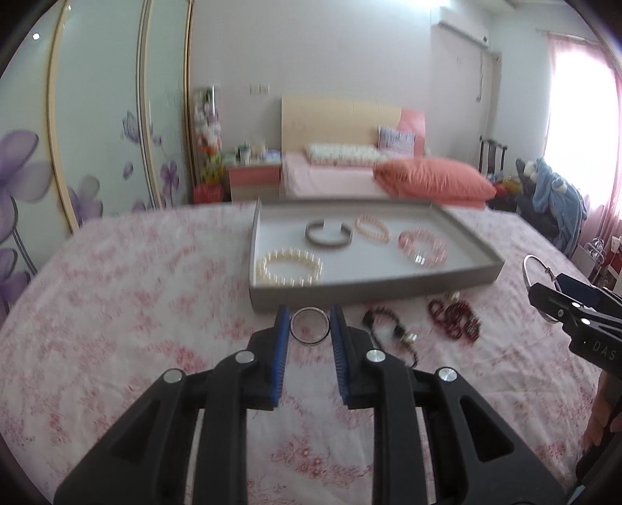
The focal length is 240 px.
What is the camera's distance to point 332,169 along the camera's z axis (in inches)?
67.26

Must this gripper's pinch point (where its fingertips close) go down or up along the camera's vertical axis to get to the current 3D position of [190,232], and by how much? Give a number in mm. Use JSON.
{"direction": "up", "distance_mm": 69}

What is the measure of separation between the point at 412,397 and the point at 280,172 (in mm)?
1964

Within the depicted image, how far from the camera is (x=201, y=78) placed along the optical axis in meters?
1.57

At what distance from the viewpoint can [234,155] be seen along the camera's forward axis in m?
1.94

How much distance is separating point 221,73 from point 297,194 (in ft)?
4.97

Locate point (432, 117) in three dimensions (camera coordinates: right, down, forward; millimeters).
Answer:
(1346, -1501, 2062)

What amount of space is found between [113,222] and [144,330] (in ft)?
1.13

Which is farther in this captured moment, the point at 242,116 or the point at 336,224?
the point at 242,116

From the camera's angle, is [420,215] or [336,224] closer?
[336,224]

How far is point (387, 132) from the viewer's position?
1961 millimetres

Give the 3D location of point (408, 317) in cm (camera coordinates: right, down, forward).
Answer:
(9.9, 6.5, 21.9)

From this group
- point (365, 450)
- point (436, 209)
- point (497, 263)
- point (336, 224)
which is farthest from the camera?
point (436, 209)

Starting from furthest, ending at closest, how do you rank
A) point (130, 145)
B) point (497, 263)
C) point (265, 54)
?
point (265, 54)
point (130, 145)
point (497, 263)

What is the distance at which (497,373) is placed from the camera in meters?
0.15

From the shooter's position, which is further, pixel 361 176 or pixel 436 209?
pixel 361 176

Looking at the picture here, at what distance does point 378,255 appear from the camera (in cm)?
30.6

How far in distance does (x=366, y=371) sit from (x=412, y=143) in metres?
2.49

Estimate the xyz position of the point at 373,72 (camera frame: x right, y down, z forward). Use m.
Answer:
(0.608, -1.755, 1.759)

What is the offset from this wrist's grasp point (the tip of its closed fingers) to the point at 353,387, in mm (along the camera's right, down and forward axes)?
(14, 7, -65)

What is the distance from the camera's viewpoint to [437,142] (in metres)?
2.24

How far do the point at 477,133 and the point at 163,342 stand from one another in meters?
3.42

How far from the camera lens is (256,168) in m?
1.84

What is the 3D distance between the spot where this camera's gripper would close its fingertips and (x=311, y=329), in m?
0.09

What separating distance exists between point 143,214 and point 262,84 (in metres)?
1.96

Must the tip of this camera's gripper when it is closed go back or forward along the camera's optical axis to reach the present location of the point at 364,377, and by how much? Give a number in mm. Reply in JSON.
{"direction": "back", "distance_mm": 61}

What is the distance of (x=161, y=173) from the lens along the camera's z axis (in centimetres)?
138.5
